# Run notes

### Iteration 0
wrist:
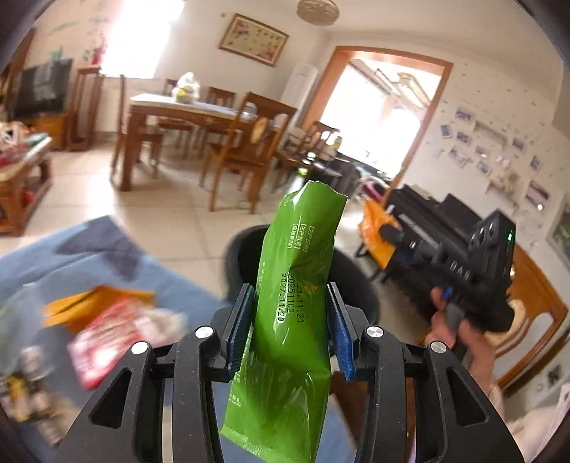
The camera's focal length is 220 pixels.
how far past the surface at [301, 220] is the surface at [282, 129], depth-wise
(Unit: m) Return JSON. {"result_m": 1.46}
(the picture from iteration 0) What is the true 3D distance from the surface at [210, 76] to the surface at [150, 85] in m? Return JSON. {"result_m": 0.91}

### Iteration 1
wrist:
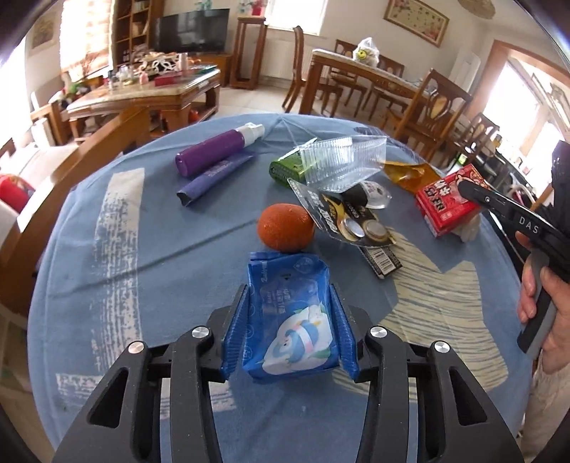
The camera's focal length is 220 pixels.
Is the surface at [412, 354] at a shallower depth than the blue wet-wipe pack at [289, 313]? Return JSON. {"result": true}
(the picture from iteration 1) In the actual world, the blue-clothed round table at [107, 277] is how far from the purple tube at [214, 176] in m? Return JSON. {"result_m": 0.12}
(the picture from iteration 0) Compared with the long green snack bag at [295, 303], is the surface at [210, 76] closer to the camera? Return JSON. {"result": false}

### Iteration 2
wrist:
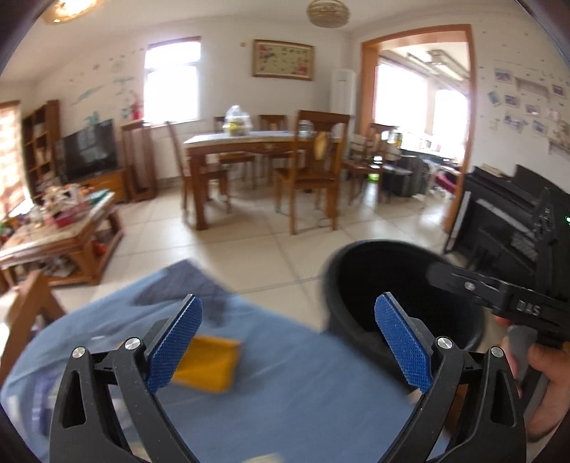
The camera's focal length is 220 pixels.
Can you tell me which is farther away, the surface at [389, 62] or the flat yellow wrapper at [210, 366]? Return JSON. {"result": "surface at [389, 62]"}
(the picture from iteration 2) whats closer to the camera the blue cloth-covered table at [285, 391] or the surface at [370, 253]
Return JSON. {"result": "blue cloth-covered table at [285, 391]"}
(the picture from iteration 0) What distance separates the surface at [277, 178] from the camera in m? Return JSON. {"result_m": 2.45}
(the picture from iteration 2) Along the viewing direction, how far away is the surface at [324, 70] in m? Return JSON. {"result_m": 2.77}
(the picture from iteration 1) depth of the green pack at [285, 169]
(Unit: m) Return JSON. {"result_m": 0.18}
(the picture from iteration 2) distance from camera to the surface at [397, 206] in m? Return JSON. {"result_m": 2.50}
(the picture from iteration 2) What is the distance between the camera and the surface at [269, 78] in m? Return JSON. {"result_m": 2.67}
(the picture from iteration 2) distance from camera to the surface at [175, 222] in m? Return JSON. {"result_m": 2.02}
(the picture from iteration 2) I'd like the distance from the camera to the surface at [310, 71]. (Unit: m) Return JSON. {"result_m": 2.73}
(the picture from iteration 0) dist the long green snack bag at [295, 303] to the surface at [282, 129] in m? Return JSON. {"result_m": 1.72}
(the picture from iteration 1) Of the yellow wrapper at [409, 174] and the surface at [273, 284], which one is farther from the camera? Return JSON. {"result": "yellow wrapper at [409, 174]"}
